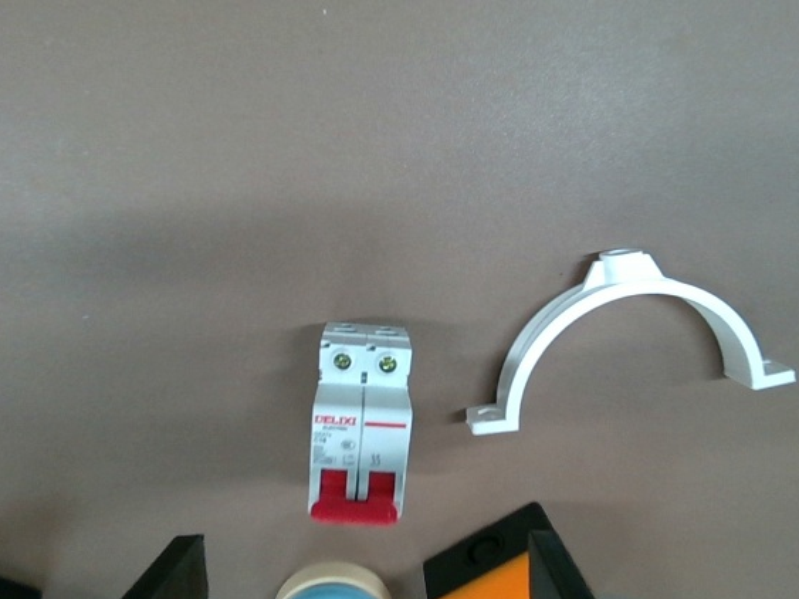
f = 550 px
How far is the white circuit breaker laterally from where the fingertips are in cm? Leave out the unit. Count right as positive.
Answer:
-0.3
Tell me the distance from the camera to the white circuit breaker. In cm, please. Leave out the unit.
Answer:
19.4
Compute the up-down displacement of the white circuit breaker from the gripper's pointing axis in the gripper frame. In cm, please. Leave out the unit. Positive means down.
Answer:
-3.2
